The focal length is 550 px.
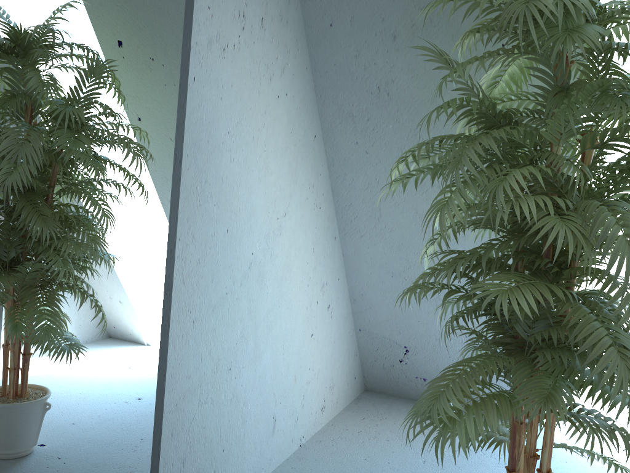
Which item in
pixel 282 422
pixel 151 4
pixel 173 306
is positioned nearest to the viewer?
pixel 151 4

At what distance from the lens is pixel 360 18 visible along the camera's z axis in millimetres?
2232

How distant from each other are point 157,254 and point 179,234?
0.32ft

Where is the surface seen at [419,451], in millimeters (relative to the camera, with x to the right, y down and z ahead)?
(539, 1104, 2801)

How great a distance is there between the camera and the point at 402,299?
1.65m

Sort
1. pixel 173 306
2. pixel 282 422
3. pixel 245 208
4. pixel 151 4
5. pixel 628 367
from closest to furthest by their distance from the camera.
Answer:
1. pixel 628 367
2. pixel 151 4
3. pixel 173 306
4. pixel 245 208
5. pixel 282 422

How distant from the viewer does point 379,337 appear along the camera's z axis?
11.1ft

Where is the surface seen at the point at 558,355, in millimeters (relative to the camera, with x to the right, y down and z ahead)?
(648, 315, 1449)

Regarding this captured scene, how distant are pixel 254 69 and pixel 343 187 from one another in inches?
37.2

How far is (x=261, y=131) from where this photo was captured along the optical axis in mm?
2079

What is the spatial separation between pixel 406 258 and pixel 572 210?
1.60 metres

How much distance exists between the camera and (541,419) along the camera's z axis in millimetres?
1245

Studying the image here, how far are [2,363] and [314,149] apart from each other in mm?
1699

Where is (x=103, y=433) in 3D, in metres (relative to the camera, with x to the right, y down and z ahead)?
(-0.57, 0.53, 1.46)

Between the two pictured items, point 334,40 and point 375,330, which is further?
point 375,330

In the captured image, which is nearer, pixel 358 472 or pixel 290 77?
pixel 290 77

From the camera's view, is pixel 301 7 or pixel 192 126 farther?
pixel 301 7

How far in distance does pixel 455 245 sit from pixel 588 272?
4.46 ft

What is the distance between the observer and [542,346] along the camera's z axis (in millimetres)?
1458

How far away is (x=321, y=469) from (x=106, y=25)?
205 centimetres

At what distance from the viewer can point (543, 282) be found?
1352mm

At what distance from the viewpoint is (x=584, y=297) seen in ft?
4.60

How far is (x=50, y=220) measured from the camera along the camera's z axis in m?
1.24
